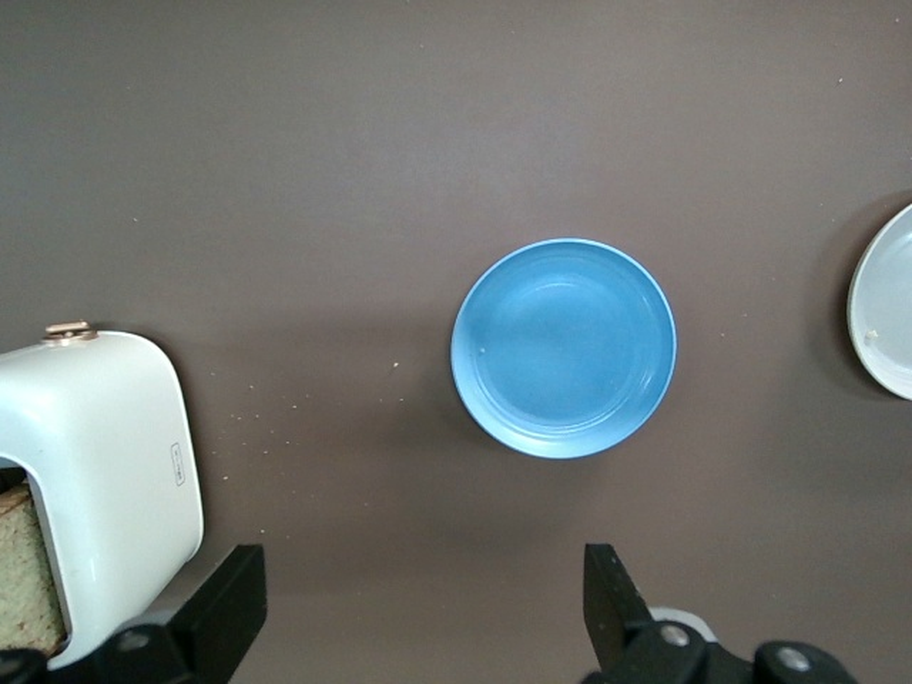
For the longest reach from an image edge to the toaster, should the arm enter from the right or left edge?
Right.

After flipping this image so left swaps with right, is the toaster on the left or right?
Right.

